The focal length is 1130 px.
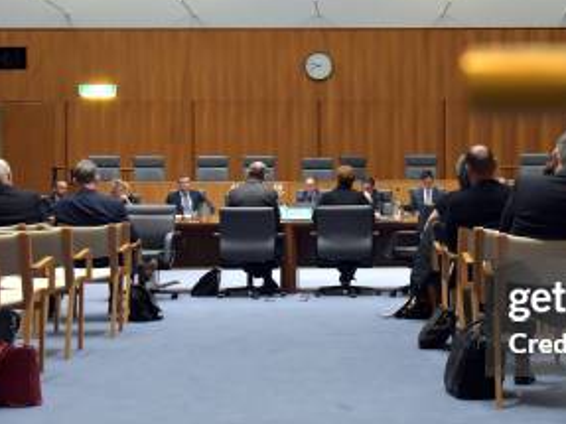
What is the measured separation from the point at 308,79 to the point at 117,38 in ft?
9.51

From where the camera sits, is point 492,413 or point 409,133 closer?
point 492,413

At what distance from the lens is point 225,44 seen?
16.8 metres

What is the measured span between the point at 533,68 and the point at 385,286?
1067 centimetres

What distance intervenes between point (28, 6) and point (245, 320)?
1002 cm

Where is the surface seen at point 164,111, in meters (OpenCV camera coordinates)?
(-1.74, -1.49, 16.84)

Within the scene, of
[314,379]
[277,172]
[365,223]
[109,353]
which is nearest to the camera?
[314,379]

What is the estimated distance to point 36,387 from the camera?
5.14 metres

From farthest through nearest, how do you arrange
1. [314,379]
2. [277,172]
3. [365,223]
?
[277,172] → [365,223] → [314,379]

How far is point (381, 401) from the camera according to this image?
5.03 meters

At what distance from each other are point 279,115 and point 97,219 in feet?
28.4

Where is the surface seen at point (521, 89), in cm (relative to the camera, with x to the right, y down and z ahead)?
(9, -5, 41)

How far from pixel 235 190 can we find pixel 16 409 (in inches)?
213

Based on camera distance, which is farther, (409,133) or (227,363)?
(409,133)

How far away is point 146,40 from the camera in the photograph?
55.3 feet

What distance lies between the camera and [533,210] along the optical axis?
493 cm

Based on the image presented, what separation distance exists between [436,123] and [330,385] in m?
11.5

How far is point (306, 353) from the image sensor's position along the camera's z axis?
6.57 meters

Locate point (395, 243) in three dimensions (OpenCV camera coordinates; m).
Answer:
(1.30, 0.37, 13.02)

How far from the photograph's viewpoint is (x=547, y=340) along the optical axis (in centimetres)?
580

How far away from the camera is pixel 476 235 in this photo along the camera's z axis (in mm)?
5252

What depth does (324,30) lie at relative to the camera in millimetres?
16694
